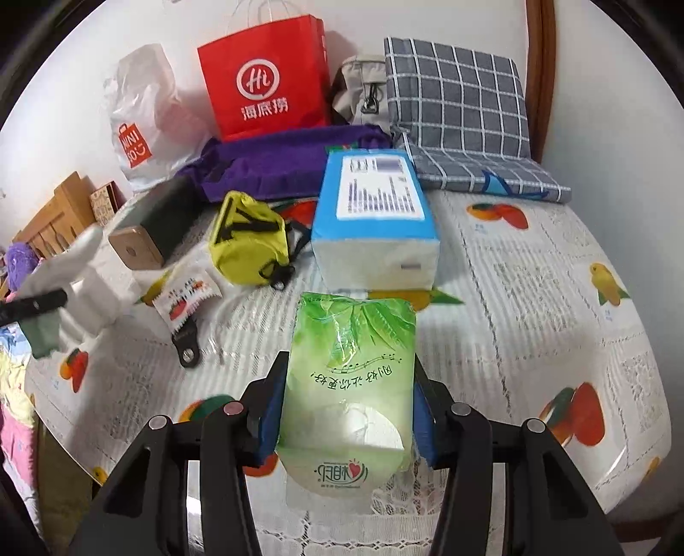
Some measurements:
Q1. Which is closest to the camera between the red paper bag located at (265, 86) and the fruit-print tablecloth located at (535, 300)?
A1. the fruit-print tablecloth

Q2. Need depth of the spot at (441, 380) from the camera.
A2. 15.9 cm

Q3. The red paper bag located at (265, 86) to the fruit-print tablecloth located at (535, 300), how far?
A3. 52.8 cm

Q4. What is the depth value of the checked cushion located at (458, 99)?
A4. 32.4 cm

Q5. Guess how far the blue tissue box located at (374, 214) is from the lens.
A5. 18.4 cm

